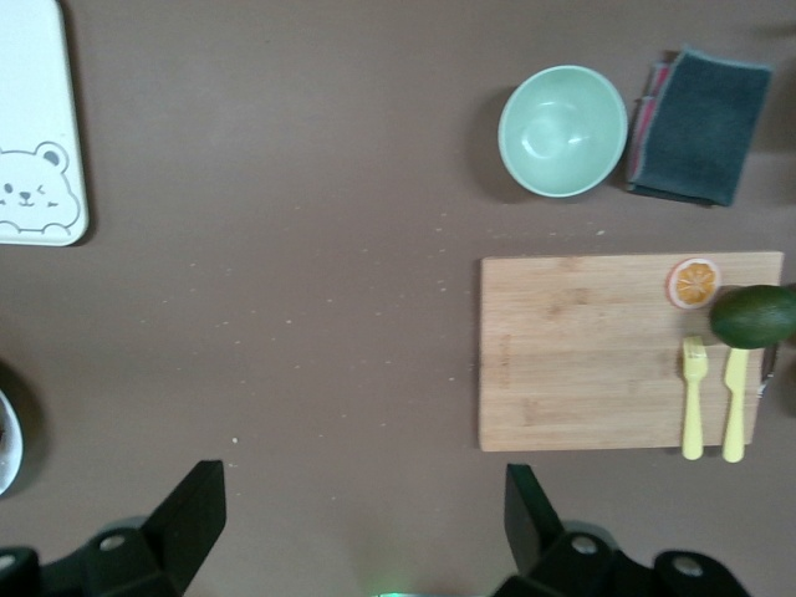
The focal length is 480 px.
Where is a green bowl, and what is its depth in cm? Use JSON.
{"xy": [562, 131], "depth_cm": 49.1}
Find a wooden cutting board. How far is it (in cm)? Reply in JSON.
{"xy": [585, 332], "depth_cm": 54.3}
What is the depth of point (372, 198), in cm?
52.6
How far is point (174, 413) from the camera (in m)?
0.595
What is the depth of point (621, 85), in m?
0.493
